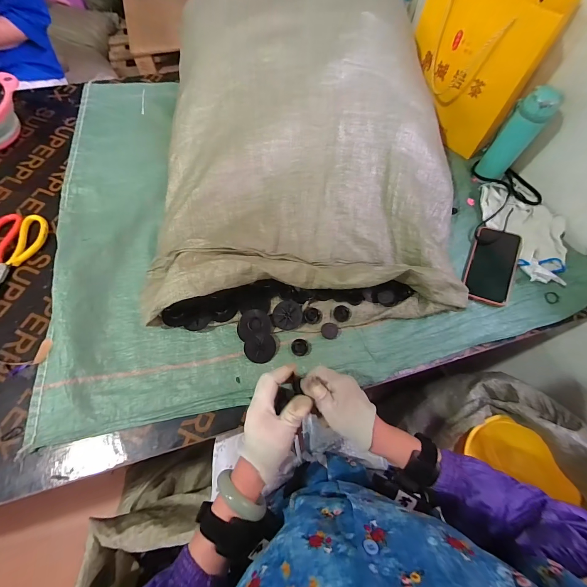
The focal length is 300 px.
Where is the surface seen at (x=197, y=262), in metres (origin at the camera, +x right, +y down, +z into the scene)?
(-0.140, -0.044, 0.432)

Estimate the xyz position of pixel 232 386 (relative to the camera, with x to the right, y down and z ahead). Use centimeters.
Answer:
(-9.7, 14.6, 46.9)

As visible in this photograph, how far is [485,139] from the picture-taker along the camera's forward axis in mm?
633

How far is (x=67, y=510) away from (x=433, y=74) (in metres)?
1.582

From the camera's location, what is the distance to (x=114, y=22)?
70.88 inches

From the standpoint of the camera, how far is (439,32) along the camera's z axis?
579 mm

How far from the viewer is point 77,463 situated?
0.425 metres

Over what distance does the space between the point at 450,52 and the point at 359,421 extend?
0.705 metres

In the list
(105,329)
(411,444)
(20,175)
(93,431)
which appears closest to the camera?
(411,444)

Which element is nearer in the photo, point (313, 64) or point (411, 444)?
point (411, 444)

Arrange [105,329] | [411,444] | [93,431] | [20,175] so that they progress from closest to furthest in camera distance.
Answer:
[411,444] < [93,431] < [105,329] < [20,175]

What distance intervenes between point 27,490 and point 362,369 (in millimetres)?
504

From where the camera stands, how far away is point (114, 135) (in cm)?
68.0

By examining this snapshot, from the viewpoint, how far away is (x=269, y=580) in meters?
0.235

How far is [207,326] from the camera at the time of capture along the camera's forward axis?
0.503 metres

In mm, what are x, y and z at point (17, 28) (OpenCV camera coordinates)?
(-736, -705, 807)

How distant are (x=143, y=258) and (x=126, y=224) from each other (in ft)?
0.264

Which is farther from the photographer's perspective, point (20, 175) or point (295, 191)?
point (20, 175)

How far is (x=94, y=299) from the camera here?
1.666ft

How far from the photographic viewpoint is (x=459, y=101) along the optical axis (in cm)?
63.8

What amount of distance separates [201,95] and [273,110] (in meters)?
0.138

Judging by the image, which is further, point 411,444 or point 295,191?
point 295,191

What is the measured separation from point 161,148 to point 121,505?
3.133 feet
